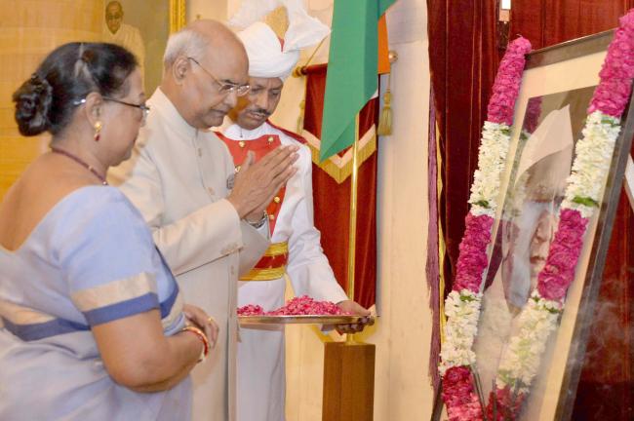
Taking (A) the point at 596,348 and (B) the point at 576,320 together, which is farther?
(A) the point at 596,348

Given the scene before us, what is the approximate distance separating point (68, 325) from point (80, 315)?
1.8 inches

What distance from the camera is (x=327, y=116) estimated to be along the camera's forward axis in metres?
5.12

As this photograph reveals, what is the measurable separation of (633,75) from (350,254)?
2424 millimetres

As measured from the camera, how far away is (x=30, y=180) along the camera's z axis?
2.06 m

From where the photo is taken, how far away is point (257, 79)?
12.7ft

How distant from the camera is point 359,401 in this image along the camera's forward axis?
4789 mm

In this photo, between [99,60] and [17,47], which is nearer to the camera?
[99,60]

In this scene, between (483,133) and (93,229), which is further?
(483,133)

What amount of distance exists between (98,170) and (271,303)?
1.99 metres

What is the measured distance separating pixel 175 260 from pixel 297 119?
3.36 m

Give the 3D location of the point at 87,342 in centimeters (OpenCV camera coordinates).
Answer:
(-50, 29, 206)

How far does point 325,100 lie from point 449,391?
1.98 m

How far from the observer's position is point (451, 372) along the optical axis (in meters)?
3.79

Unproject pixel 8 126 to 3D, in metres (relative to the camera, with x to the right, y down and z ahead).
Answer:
(-2.04, -0.56, 6.25)

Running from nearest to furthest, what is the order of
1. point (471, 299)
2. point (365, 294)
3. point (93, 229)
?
point (93, 229) → point (471, 299) → point (365, 294)

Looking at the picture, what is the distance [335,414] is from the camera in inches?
187

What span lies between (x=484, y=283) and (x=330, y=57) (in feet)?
5.87

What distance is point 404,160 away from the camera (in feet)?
17.8

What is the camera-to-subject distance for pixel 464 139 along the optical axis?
4789 mm

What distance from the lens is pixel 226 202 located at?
2.89m

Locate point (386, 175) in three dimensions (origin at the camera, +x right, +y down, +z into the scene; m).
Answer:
(0.41, -0.20, 5.56)

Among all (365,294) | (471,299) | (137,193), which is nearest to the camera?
(137,193)
